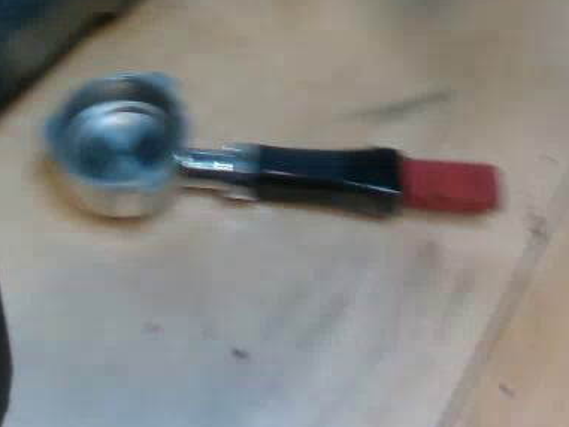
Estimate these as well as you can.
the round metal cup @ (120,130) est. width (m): 0.057
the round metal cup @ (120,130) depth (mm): 419
